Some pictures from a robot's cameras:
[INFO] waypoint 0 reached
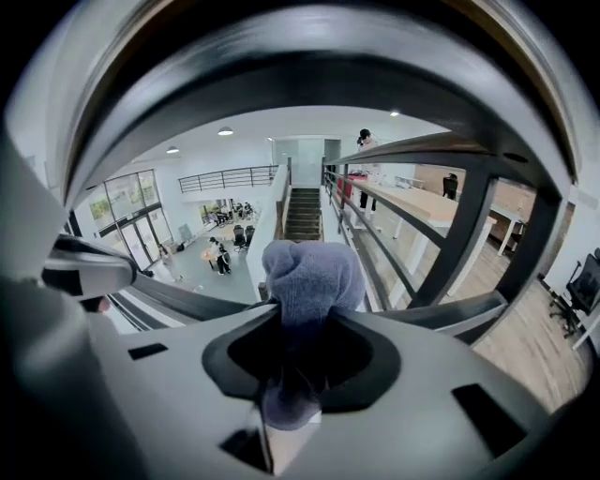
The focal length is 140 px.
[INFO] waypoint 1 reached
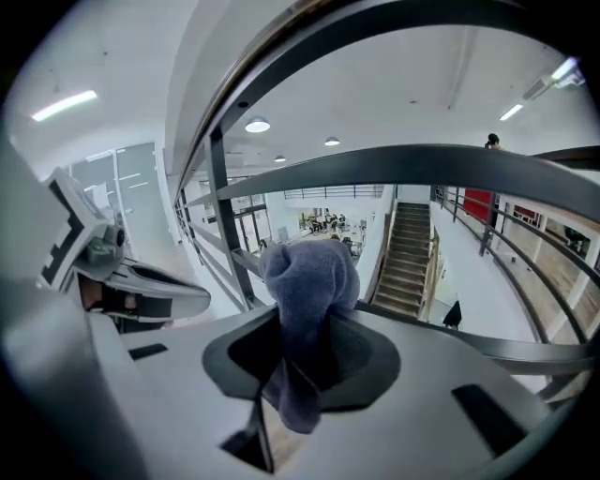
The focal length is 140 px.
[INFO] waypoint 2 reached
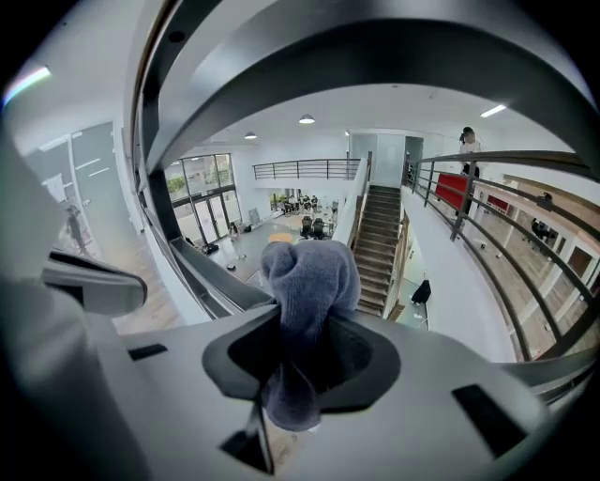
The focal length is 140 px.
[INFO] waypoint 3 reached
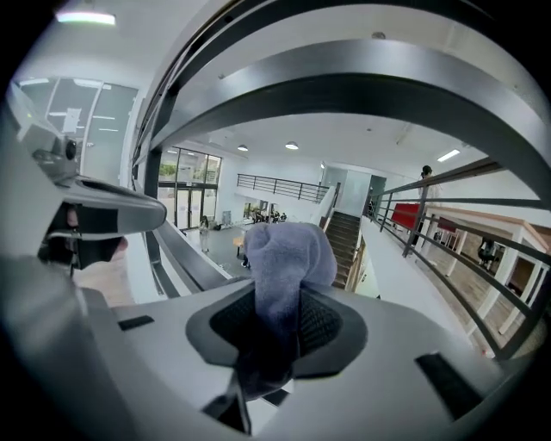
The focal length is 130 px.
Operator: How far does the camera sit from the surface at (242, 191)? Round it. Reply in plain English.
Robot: That's 28 ft.
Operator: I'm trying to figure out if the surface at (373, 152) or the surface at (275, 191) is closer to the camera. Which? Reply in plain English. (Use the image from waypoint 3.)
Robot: The closer one is the surface at (373, 152).
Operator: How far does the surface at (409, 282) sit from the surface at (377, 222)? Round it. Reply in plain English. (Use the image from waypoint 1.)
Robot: Close to 6 ft.
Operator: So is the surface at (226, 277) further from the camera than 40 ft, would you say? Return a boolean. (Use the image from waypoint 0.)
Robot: False
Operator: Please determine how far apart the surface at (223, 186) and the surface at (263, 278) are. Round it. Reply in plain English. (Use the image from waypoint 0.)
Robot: About 18 ft apart.
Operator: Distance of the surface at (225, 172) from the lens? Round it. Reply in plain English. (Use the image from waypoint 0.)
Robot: Close to 20 ft.
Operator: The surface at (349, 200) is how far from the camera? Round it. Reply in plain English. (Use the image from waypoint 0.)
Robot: Around 4 ft.
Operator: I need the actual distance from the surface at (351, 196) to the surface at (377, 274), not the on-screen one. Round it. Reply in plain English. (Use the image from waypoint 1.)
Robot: Roughly 13 ft in a straight line.
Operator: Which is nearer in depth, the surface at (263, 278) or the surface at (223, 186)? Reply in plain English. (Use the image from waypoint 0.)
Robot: The surface at (263, 278), I think.
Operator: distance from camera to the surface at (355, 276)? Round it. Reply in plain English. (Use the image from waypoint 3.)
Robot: Depth: 10 ft.
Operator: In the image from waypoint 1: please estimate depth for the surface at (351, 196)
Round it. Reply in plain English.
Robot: The camera is 21 ft from the surface at (351, 196).
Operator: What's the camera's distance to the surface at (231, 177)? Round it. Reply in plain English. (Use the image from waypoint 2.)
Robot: It's about 24 ft away.
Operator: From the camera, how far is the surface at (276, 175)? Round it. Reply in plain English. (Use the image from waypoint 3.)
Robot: The surface at (276, 175) sits about 24 ft away.
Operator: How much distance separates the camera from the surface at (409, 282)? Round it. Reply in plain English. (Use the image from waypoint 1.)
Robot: Its depth is about 10 ft.
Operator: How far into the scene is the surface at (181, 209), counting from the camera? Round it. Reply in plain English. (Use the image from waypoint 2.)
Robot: About 18 ft from the camera.
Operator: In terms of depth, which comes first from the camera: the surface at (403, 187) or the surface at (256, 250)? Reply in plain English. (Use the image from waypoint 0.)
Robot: The nearer one is the surface at (403, 187).
